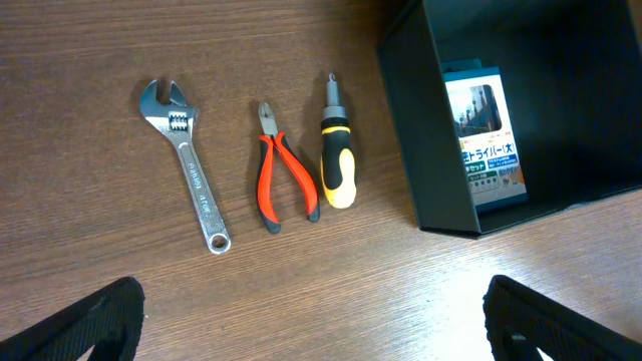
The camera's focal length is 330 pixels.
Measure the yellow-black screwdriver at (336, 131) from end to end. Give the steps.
Real size ≈ 11.8 cm
Edge pixels: (334, 76), (339, 207)
Apparent size = sqrt((339 - 334)^2 + (207 - 76)^2) = 131 px
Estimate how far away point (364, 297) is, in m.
0.29
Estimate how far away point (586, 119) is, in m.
0.33
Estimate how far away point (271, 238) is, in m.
0.28
